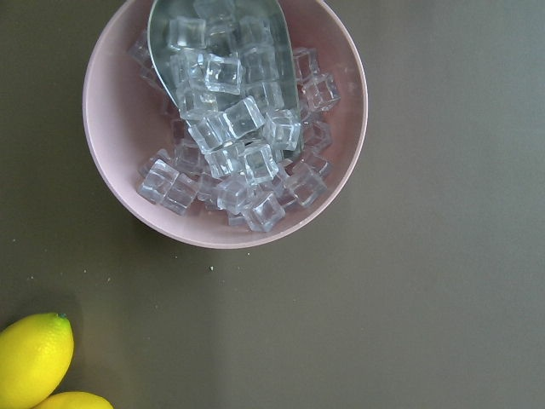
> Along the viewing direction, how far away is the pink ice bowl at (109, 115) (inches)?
11.7 in
